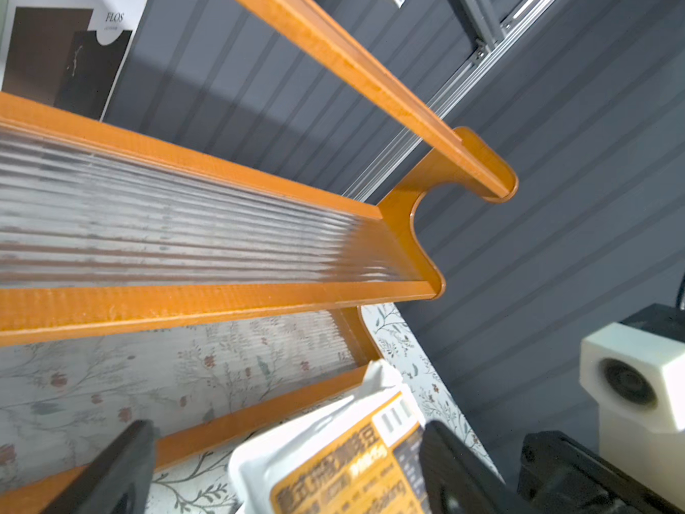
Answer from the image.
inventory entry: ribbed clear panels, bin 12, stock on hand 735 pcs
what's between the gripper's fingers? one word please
package

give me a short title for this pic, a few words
robot gripper beside an orange rack

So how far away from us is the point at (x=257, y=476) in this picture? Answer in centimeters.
11.6 cm

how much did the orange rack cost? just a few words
can't tell from the photo

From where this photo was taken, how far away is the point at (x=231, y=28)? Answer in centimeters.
43.1 cm

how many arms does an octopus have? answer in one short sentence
an octopus has eight arms.

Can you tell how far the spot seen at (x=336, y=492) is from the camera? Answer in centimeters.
12.8 cm

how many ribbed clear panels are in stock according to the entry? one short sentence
the entry lists 735 pcs in stock.

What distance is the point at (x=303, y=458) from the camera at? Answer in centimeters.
12.5 cm

